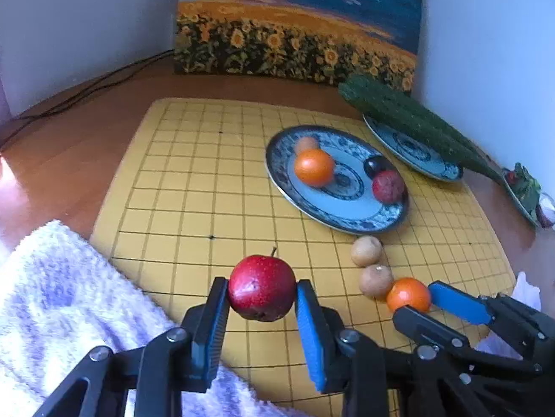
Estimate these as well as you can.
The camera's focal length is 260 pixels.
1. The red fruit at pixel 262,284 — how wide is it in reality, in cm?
roughly 3.0 cm
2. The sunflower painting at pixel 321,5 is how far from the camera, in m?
roughly 0.337 m
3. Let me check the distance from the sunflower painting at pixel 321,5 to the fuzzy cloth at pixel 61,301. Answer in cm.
roughly 53.1 cm
